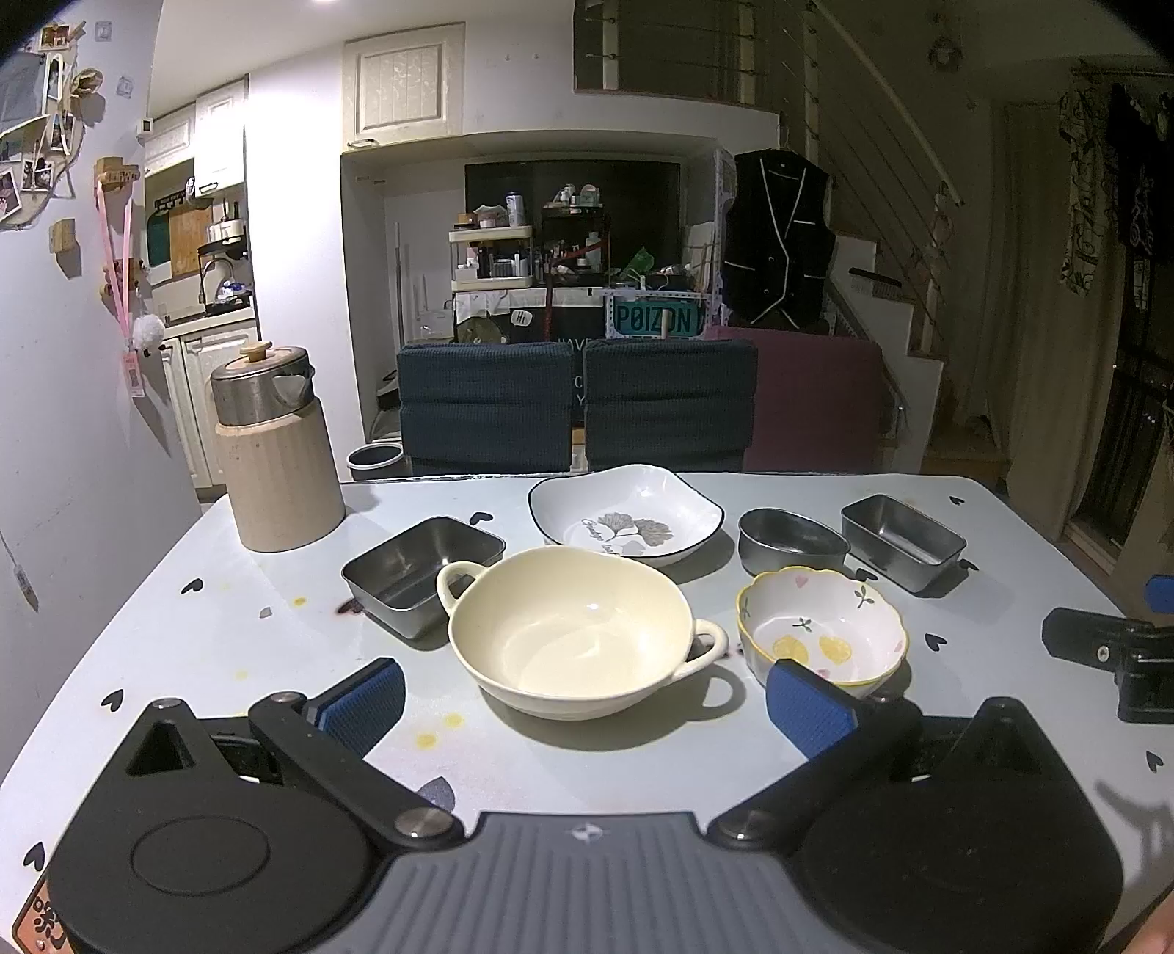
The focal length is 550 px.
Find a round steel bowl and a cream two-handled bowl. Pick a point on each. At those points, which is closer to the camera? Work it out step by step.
Round steel bowl: at (791, 529), depth ≈ 53.6 cm
Cream two-handled bowl: at (573, 630), depth ≈ 43.9 cm
Compare the depths: 43.9 < 53.6
Answer: cream two-handled bowl
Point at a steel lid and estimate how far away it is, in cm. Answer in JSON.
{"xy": [251, 398], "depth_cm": 48.2}
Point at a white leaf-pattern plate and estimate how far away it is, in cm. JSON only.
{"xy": [624, 514], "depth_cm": 60.0}
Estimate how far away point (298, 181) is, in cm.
152.7
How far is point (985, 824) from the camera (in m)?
0.05
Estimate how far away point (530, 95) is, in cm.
143.3
